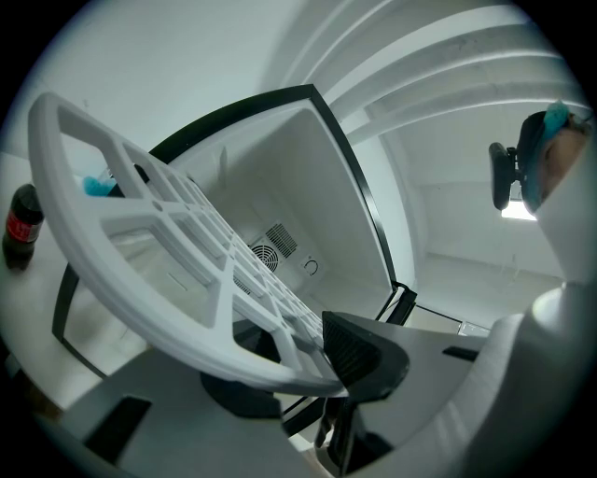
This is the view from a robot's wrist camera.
Q1. Say the depth of the spot at pixel [193, 162].
A1. approximately 3.5 inches

Q2. Need depth of the spot at pixel [286, 196] from the camera.
A2. approximately 12.3 inches

Q3. What's the range from the camera to the spot at pixel [396, 188]?
A3. approximately 49.7 inches

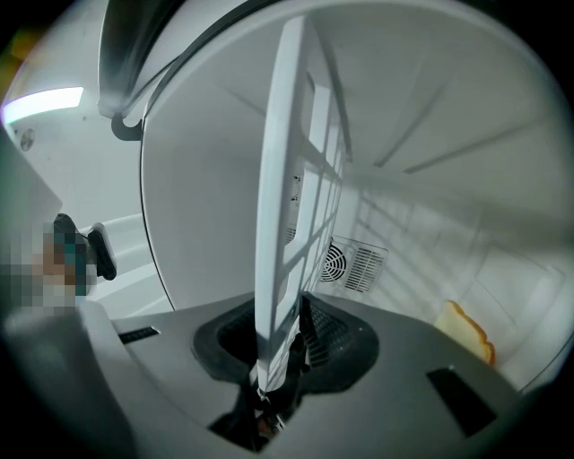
Q4. Say the depth of the round fan vent at [334, 261].
A4. approximately 9.1 inches

Q5. Need depth of the spot at pixel [277, 136] from the camera.
A5. approximately 1.5 inches

Q6. What's the range from the camera to the shelf at [279, 215]?
A6. approximately 1.8 inches

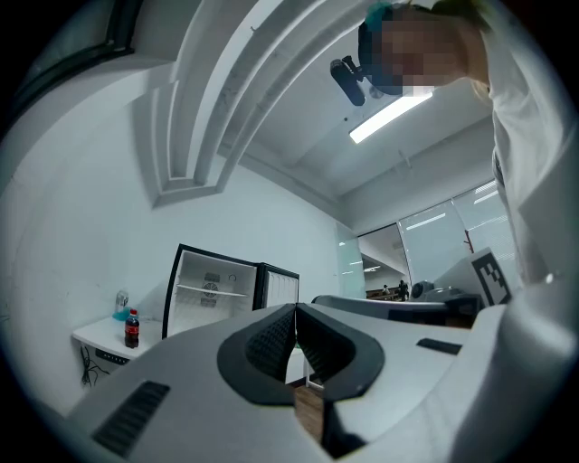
Q7. Say the depth of the spot at pixel [277, 202].
A7. approximately 68.6 inches

Q8. Need depth of the spot at pixel [345, 282] from the camera.
A8. approximately 79.5 inches

Q9. What's the range from the camera to the spot at pixel [289, 157]?
A9. approximately 81.4 inches

